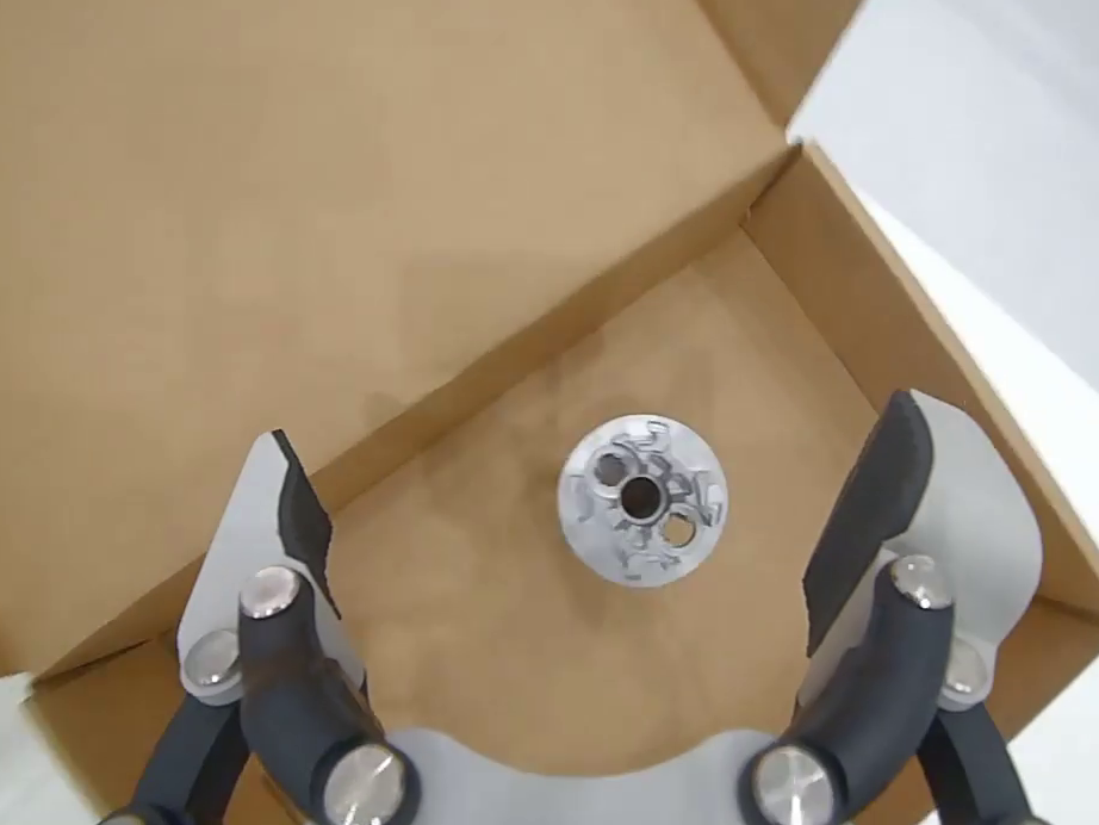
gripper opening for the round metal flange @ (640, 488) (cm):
6.0
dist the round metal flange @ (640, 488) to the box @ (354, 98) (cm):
15.9
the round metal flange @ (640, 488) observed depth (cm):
20.5
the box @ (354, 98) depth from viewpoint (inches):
6.9
